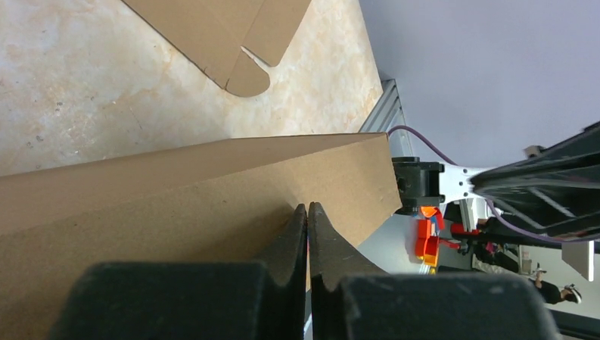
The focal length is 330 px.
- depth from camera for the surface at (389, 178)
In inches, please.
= 9.6
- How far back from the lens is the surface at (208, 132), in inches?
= 13.5
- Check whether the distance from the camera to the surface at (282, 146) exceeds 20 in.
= No.
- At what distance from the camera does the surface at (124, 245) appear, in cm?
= 9.2
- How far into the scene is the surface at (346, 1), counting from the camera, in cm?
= 57.7
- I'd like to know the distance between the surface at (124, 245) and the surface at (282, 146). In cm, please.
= 13.5
